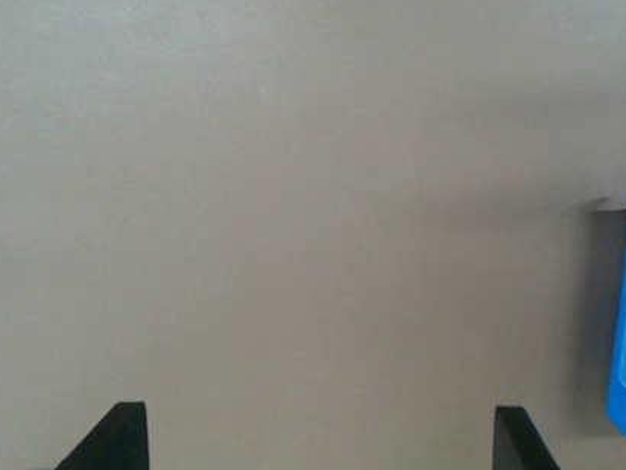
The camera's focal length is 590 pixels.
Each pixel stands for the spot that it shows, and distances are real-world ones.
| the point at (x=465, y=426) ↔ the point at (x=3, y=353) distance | 20.4 inches |
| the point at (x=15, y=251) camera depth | 25.1 inches |
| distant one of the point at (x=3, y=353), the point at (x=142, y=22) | the point at (x=3, y=353) |
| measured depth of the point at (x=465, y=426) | 25.9 inches |
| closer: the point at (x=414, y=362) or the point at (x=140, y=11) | the point at (x=140, y=11) |
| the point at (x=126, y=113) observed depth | 23.0 inches |
